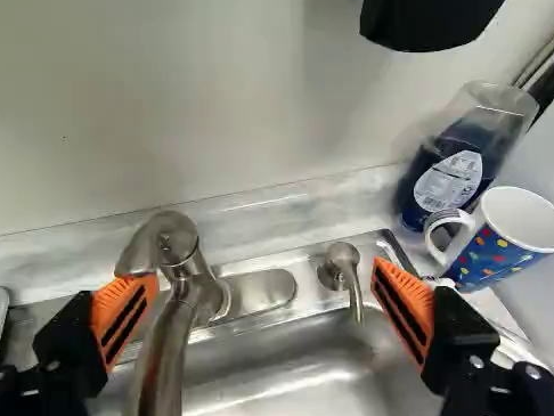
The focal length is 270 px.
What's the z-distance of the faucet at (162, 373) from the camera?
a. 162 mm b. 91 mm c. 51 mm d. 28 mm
a
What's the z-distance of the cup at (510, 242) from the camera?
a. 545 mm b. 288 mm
b
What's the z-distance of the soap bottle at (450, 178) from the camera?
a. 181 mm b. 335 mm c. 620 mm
b
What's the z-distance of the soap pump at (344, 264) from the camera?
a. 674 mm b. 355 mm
b
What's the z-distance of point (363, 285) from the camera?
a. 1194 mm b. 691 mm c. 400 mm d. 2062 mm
c
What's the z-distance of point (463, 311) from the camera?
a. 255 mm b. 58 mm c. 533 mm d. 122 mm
d
